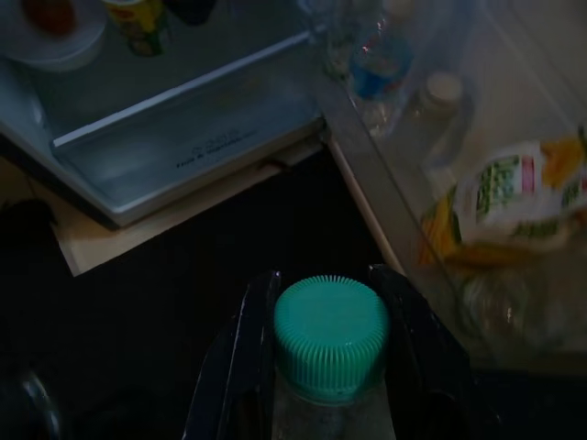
Is the ribbed green cap at (x=331, y=318)'s width bigger than 4.1 centimetres? True or false? False.
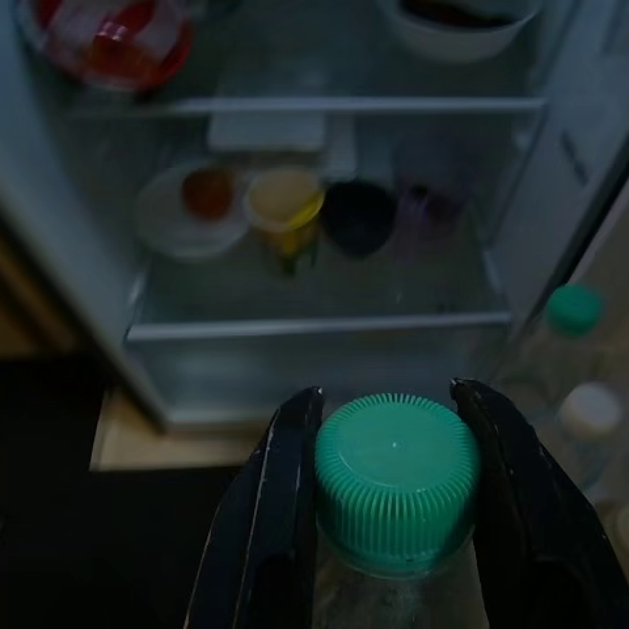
Is the green cap at (x=397, y=459)'s width bigger than 1 centimetre? True or false? True.
